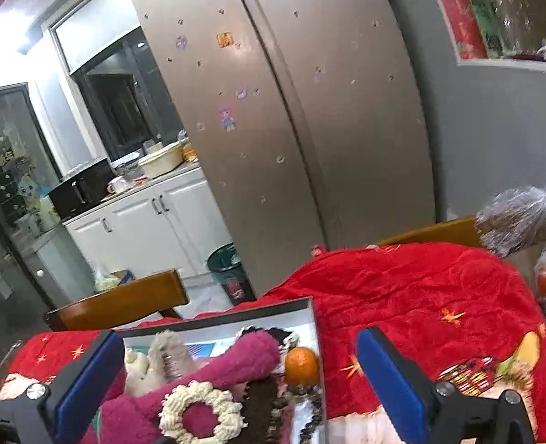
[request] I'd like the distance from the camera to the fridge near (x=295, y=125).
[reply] It's roughly 0.981 m from the lens.
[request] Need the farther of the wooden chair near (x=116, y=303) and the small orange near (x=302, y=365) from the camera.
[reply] That would be the wooden chair.
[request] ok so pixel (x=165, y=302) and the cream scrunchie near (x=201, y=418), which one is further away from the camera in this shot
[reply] Pixel (x=165, y=302) is farther.
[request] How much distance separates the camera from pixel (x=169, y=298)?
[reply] Looks like 0.511 m.
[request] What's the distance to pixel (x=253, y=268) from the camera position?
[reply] Maybe 1.279 m.
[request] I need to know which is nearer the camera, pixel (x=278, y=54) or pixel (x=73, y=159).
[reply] Pixel (x=278, y=54) is in front.
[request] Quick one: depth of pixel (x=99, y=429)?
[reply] The camera is 0.152 m from pixel (x=99, y=429).
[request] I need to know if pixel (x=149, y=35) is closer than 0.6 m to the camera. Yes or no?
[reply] No.
